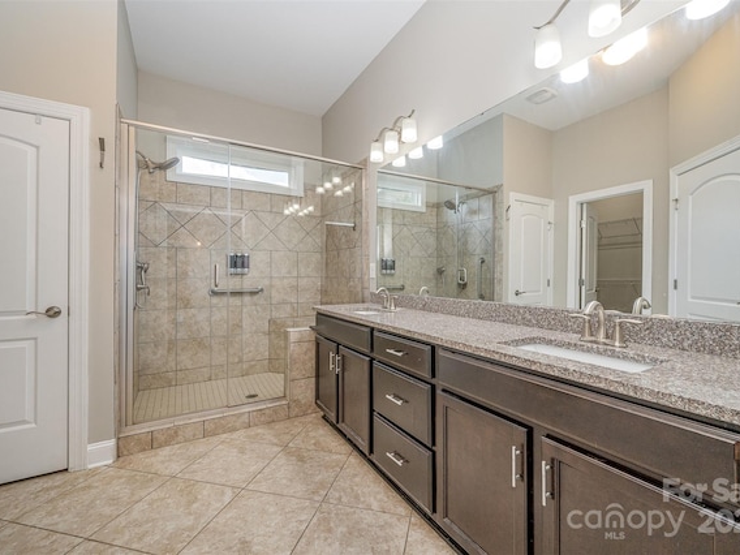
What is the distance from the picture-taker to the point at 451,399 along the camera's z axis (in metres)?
1.31

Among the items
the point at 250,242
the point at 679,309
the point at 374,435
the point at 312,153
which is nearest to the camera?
the point at 679,309

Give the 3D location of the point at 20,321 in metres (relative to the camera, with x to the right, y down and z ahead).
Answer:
(-1.87, 0.23, 1.87)

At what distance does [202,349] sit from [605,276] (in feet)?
10.4

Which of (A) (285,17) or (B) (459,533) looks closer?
(B) (459,533)

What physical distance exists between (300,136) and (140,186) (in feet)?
6.09

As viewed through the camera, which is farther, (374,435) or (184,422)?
(184,422)

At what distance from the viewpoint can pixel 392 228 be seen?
9.15 feet

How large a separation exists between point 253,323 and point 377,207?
1645 millimetres

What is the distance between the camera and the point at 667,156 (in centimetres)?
122

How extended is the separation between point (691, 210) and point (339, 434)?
224 cm

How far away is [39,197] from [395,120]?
90.4 inches

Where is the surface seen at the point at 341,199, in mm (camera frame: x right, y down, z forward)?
(-271, -767, 3356)

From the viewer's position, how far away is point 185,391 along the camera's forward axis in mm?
2973

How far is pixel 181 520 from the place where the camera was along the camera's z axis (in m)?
1.55

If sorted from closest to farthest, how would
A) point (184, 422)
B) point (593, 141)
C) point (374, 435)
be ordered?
1. point (593, 141)
2. point (374, 435)
3. point (184, 422)

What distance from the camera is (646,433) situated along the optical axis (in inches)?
29.3

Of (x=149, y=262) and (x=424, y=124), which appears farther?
(x=149, y=262)

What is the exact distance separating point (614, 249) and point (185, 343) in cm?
331

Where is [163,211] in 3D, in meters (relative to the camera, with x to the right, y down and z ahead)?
(-1.80, -0.57, 3.01)

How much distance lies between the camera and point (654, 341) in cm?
118

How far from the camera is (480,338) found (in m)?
1.34

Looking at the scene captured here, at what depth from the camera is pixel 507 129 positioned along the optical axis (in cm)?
180
